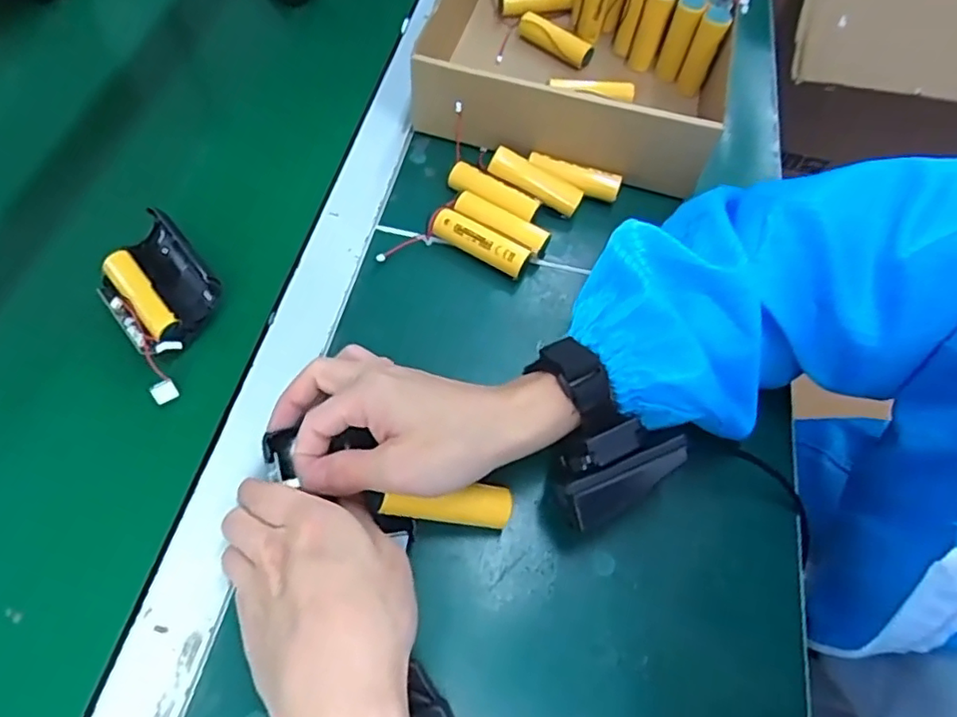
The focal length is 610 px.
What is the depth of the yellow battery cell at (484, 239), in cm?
43.3
